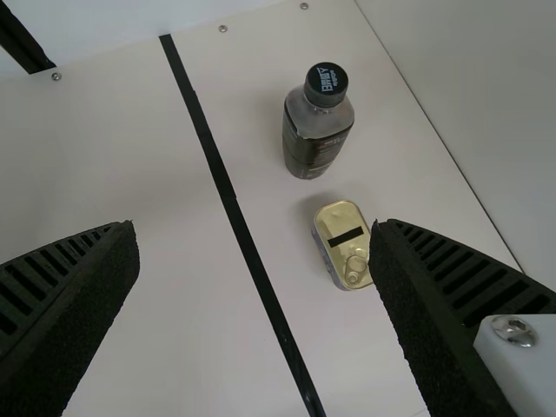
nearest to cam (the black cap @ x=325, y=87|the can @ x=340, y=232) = black cap
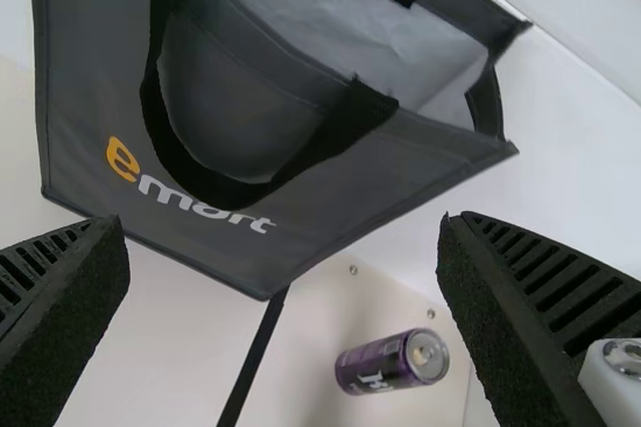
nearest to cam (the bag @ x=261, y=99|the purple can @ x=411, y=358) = bag
